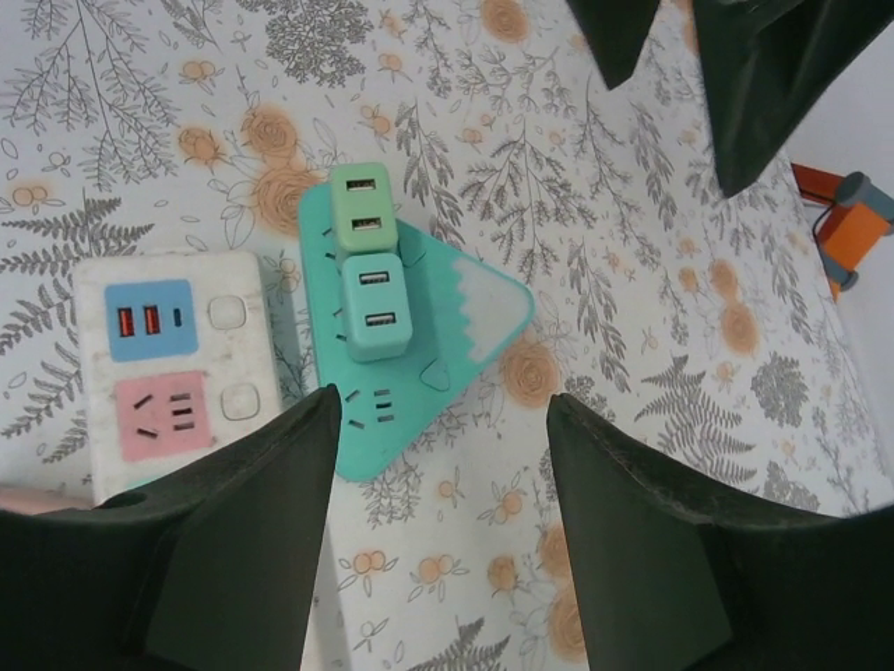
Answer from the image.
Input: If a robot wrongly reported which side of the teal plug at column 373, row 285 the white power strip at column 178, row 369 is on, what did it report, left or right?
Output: right
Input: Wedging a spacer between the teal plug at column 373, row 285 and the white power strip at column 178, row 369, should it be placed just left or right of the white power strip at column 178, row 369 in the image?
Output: right
